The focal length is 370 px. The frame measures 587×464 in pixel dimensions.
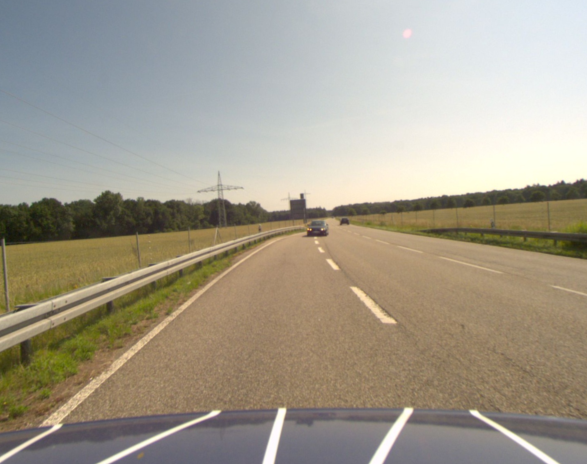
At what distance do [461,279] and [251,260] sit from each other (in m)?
8.47

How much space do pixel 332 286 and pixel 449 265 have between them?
5.28 meters

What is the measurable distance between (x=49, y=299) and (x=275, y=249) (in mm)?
10808

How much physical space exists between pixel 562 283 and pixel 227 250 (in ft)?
34.4

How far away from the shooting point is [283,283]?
988cm

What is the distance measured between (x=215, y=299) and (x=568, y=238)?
13853mm

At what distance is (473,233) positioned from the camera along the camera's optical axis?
22.3m

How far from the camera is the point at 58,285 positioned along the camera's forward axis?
15679 millimetres

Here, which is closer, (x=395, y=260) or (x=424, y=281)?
(x=424, y=281)

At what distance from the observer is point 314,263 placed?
13897 millimetres

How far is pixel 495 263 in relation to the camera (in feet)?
42.0

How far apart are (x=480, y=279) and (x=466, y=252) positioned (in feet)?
23.5

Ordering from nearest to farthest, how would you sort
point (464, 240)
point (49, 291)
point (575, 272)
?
point (575, 272), point (49, 291), point (464, 240)

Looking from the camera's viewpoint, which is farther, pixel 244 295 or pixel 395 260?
pixel 395 260

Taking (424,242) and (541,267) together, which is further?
(424,242)

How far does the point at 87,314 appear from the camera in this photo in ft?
15.9

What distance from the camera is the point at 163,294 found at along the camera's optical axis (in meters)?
8.51

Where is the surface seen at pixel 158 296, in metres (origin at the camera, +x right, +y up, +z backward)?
(-2.97, -1.41, -8.14)

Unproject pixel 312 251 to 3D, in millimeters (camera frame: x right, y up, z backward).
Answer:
(950, -958, -18548)

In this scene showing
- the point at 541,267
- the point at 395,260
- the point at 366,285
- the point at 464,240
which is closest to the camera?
the point at 366,285

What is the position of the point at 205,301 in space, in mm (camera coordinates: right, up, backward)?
(-1882, -1468, -7944)

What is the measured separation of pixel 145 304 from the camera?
7465 mm

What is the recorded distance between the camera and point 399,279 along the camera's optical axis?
33.1ft
